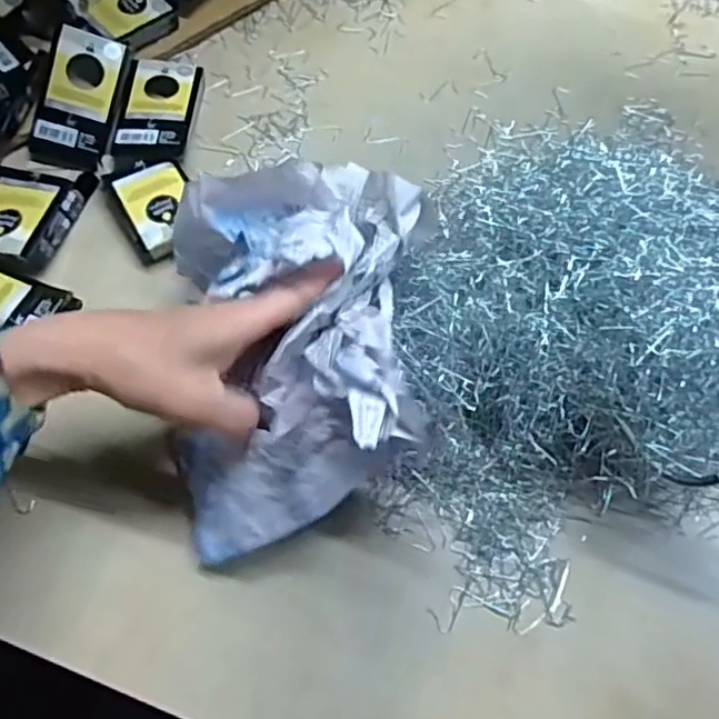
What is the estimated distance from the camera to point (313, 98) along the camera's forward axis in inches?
20.94

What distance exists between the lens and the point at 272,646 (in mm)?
391

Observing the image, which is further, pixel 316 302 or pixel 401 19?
pixel 401 19

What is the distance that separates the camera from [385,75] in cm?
54.4

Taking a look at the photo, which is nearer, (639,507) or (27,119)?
(639,507)

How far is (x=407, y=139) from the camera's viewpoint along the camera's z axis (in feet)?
1.698

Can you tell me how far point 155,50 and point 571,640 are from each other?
0.528 m

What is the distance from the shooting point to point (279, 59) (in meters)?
0.547

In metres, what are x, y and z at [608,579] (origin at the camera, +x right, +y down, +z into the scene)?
(0.148, 0.128, 0.398)

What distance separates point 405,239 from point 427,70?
26.1cm

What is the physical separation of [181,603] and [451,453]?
0.582 ft

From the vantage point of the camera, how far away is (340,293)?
35.9 centimetres

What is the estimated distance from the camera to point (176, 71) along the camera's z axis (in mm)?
512

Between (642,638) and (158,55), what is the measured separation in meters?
0.550

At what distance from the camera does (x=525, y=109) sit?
1.747 ft

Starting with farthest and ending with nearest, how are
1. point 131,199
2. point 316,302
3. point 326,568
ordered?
point 131,199, point 326,568, point 316,302

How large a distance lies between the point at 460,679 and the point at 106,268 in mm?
355

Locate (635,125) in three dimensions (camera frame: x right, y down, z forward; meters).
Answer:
(0.233, -0.198, 0.528)

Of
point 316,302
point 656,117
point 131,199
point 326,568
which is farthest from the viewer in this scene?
point 656,117

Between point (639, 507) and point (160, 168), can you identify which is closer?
point (639, 507)

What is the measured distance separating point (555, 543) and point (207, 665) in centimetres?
21.0

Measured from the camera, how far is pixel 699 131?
526mm

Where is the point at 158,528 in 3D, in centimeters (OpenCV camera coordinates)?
(-11.8, 9.8, 40.7)
